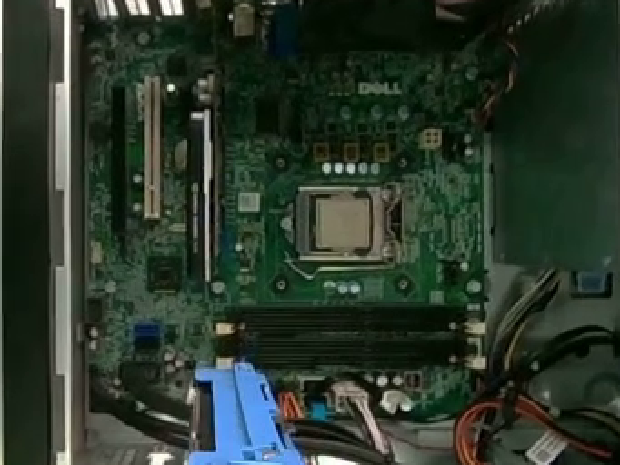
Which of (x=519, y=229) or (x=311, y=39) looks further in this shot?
(x=519, y=229)

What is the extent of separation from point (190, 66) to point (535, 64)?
0.197 meters

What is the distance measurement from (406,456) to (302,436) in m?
0.110

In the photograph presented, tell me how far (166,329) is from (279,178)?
116 mm

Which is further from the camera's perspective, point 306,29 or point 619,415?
point 619,415

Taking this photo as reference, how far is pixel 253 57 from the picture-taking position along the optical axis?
0.444 m

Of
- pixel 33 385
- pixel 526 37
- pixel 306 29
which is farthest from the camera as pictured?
pixel 526 37

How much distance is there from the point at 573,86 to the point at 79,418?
0.320 metres

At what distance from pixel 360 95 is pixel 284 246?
0.342 ft

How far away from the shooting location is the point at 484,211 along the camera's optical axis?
0.466 metres

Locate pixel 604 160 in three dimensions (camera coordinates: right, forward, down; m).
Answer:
(0.128, 0.338, -0.032)

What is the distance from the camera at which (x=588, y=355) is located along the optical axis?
1.564 feet

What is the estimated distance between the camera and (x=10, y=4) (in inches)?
10.93

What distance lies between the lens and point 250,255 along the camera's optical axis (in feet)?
1.450

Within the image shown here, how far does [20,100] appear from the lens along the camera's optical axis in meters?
0.277

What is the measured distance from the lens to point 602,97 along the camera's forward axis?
338 millimetres

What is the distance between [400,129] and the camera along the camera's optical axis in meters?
0.455

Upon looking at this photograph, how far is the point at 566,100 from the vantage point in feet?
1.224

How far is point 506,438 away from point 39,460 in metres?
0.281

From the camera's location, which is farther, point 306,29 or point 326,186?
point 326,186

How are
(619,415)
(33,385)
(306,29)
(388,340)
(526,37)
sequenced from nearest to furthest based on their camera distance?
(33,385) → (306,29) → (526,37) → (388,340) → (619,415)

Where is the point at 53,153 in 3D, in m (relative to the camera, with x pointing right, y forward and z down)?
(-0.104, 0.281, -0.032)

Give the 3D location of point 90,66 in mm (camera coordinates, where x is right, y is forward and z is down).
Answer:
(-136, 432, -103)
